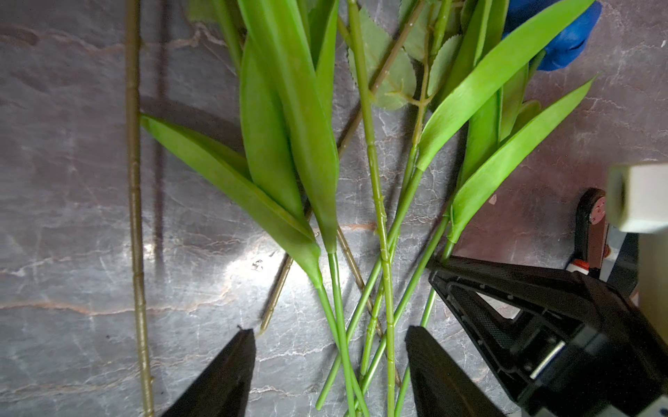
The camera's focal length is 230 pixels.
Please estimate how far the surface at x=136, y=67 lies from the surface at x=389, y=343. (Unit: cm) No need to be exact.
21 centimetres or so.
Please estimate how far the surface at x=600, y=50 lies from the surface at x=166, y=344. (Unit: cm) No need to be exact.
38 centimetres or so.
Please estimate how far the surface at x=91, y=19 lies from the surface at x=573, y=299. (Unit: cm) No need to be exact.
25 centimetres or so.
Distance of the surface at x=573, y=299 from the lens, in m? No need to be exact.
Estimated at 0.12 metres.
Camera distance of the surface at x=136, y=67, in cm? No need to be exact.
It's about 10 centimetres away.
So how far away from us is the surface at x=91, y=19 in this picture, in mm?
It's 89 millimetres away.
